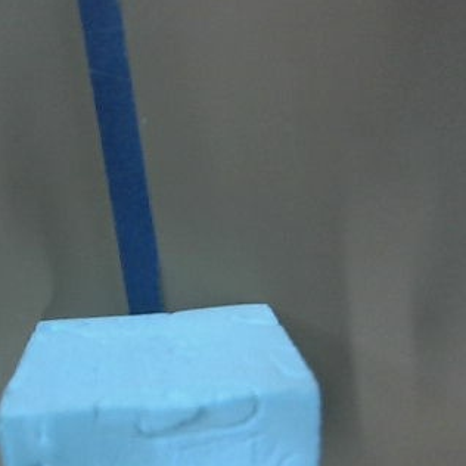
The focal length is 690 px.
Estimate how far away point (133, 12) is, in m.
0.169
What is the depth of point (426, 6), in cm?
16.7
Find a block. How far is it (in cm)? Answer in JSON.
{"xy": [161, 434], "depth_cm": 12.4}
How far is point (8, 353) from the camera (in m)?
0.185
